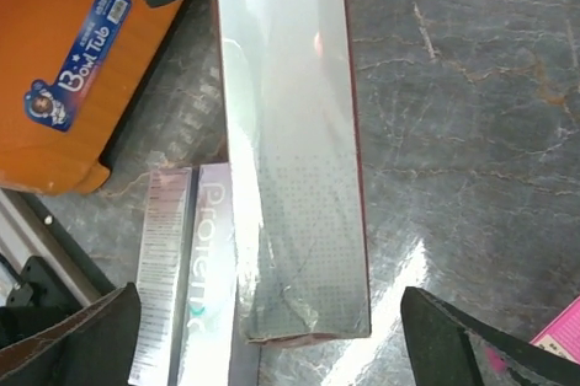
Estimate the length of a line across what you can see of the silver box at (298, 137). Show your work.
Physical size: about 3.9 cm
Edges: (229, 142), (356, 133)
Size in the image = sqrt((356 - 229)^2 + (142 - 133)^2) = 127 px
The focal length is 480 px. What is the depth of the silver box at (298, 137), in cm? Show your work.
Depth = focal length * physical size / size in the image = 480 * 3.9 / 127 = 14.7 cm
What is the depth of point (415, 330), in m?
0.14
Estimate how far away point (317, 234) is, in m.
0.15
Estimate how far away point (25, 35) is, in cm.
33.6
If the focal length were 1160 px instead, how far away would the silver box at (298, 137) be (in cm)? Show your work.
Depth = focal length * physical size / size in the image = 1160 * 3.9 / 127 = 35.6 cm
